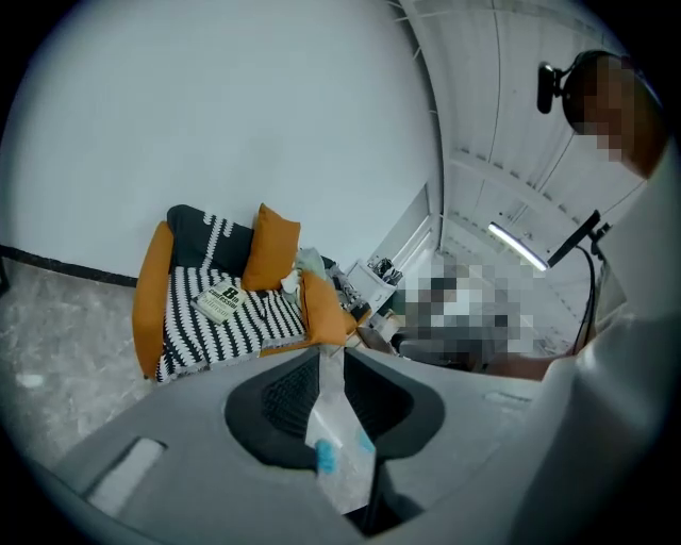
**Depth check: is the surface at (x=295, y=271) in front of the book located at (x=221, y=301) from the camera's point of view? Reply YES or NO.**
NO

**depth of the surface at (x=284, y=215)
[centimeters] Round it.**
about 107 centimeters

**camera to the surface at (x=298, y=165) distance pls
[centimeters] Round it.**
about 90 centimeters

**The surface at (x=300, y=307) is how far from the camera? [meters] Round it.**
about 1.06 meters

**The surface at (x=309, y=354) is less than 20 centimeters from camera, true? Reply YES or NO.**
YES

